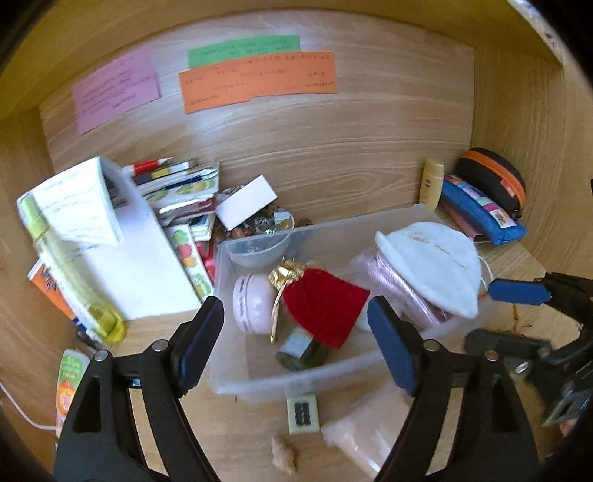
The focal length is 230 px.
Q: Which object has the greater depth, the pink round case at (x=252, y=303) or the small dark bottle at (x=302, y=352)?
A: the pink round case
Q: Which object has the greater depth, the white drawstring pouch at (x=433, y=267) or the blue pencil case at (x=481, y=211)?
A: the blue pencil case
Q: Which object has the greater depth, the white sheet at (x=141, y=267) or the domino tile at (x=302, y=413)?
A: the white sheet
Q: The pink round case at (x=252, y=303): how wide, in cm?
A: about 3.7 centimeters
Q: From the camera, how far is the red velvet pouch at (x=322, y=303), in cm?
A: about 18.9 centimeters
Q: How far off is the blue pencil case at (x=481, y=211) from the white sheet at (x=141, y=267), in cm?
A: about 47.9 centimeters
